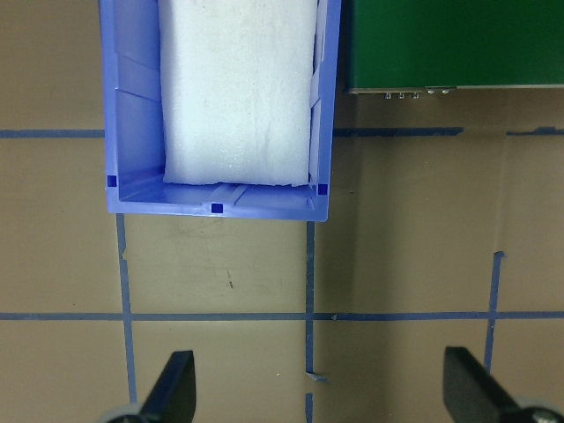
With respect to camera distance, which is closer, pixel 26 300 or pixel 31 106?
pixel 31 106

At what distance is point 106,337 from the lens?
1.798 ft

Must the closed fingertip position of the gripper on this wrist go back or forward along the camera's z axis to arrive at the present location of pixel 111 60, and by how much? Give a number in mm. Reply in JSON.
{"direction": "forward", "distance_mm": 192}

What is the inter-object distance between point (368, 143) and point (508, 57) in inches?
6.59

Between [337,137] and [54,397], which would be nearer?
[337,137]

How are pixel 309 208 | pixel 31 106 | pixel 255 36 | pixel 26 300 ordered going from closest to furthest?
pixel 309 208
pixel 255 36
pixel 31 106
pixel 26 300

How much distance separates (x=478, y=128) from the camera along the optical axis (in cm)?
49.5

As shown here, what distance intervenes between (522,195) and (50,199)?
23.28 inches

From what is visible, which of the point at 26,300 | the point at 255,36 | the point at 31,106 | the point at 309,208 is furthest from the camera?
the point at 26,300

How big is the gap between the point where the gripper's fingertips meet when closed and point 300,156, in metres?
0.33

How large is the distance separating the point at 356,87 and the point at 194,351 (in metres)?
0.39

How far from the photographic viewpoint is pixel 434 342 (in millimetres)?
547

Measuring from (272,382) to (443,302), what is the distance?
0.832ft

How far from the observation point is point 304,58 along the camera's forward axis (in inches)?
17.60

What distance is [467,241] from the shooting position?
1.709 ft

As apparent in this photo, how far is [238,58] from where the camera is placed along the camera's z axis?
0.45 meters

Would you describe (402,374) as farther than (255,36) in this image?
Yes

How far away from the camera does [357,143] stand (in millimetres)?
498

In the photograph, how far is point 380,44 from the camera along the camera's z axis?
410mm

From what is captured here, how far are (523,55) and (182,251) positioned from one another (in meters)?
0.44

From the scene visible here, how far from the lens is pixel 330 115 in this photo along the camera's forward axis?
0.36 meters

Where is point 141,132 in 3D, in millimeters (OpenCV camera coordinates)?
(-145, -82, 415)

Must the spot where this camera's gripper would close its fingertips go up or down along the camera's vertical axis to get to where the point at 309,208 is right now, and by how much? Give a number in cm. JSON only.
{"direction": "up", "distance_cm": 6.2}

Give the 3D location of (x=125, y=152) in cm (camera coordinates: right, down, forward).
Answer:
(-14.8, -5.6, 38.2)

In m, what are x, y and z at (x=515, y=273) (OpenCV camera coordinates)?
(0.300, 0.079, 0.529)

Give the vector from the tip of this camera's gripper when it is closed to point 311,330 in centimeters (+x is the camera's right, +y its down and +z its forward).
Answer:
(2.4, 9.9, 38.4)

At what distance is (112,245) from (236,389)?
25.7 centimetres
